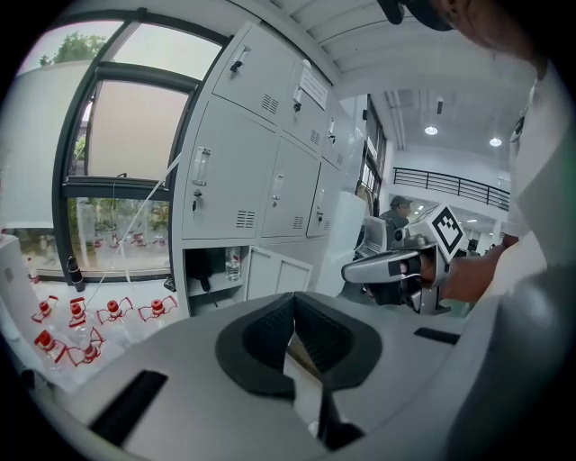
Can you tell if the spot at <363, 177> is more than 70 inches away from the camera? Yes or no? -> yes
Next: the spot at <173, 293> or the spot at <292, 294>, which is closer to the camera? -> the spot at <292, 294>
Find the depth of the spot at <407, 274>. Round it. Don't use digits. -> six inches
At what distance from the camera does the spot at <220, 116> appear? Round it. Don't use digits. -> thirteen inches
